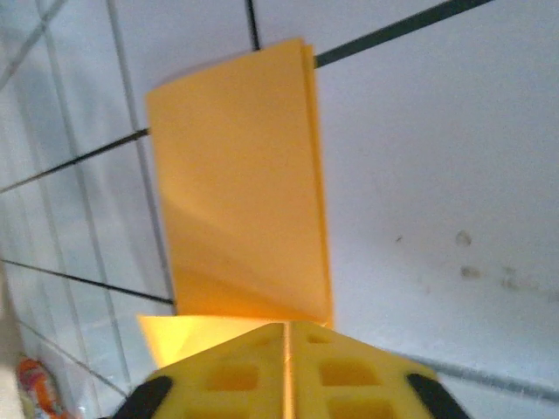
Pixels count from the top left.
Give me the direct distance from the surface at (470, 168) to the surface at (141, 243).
19.0 centimetres.
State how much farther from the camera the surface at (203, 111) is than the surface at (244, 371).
8.1 centimetres.
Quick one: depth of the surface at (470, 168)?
8.9 centimetres.
